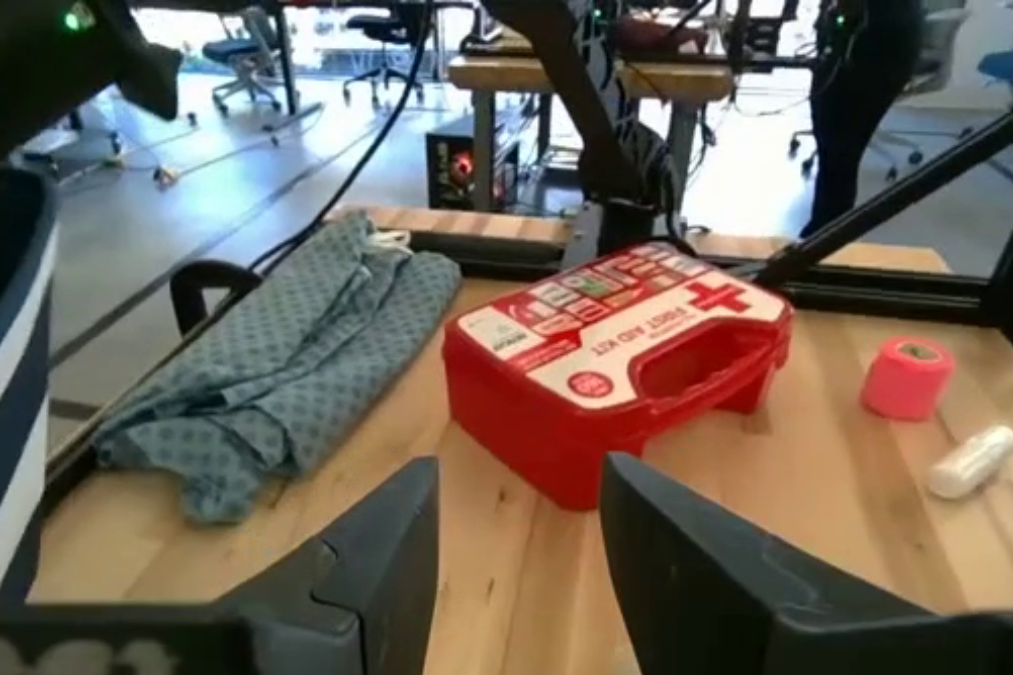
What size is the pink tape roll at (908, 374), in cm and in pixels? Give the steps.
Real span: about 6.6 cm
Edge pixels: (888, 417), (925, 340)
Span in pixels = sqrt((925 - 888)^2 + (417 - 340)^2) = 85 px
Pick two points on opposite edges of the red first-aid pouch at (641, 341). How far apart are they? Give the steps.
Real span: about 25.2 cm
Edge pixels: (479, 440), (741, 281)
Span in pixels = sqrt((741 - 479)^2 + (440 - 281)^2) = 306 px
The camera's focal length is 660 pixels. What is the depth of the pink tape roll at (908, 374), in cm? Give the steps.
Depth = focal length * real span / span in pixels = 660 * 6.6 / 85 = 51.2 cm
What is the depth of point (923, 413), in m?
0.512
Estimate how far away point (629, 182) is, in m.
0.608
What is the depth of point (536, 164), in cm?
304.9
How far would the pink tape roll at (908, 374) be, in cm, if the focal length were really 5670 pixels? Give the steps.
Depth = focal length * real span / span in pixels = 5670 * 6.6 / 85 = 440.3 cm
